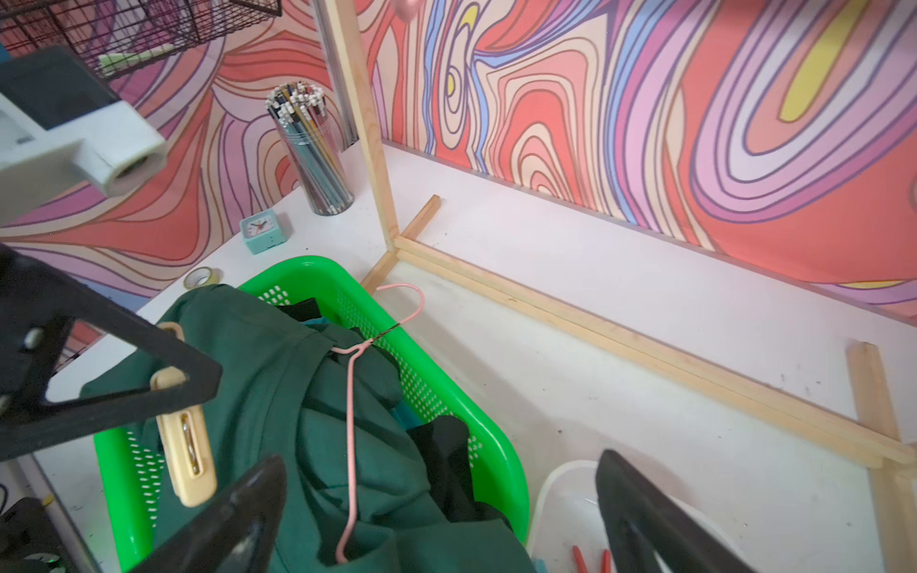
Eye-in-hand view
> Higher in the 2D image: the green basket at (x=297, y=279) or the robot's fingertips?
In the 2D image, the green basket at (x=297, y=279) appears higher than the robot's fingertips.
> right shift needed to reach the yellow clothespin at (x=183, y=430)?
nope
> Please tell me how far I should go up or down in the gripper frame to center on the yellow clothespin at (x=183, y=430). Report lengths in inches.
Move 1.2 inches down.
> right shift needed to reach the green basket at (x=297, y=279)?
nope
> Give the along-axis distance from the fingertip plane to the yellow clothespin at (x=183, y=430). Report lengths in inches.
Roughly 1.6 inches.
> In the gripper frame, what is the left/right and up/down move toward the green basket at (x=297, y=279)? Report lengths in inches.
Shift 7.7 inches left and 3.5 inches down.
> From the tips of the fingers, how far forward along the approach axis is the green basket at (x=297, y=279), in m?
Around 0.310 meters forward.
